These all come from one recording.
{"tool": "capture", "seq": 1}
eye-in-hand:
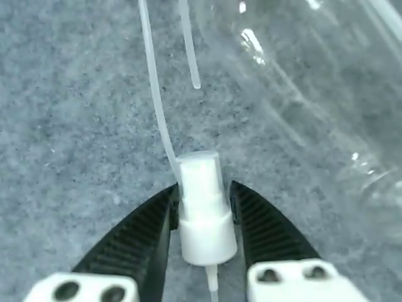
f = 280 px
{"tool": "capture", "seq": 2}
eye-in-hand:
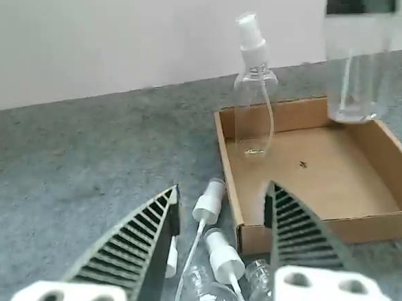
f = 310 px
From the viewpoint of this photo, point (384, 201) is 11 inches away.
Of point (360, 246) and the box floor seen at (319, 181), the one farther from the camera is the box floor seen at (319, 181).
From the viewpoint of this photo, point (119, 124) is 16 inches away.
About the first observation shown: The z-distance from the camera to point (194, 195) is 4 inches.
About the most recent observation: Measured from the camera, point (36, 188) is 13 inches away.
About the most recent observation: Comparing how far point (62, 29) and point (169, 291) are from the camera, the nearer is point (169, 291).
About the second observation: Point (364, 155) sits 13 inches from the camera.
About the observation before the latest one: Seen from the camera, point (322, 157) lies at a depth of 4 inches.
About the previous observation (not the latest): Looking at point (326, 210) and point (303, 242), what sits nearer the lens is point (303, 242).
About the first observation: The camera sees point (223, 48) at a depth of 4 inches.
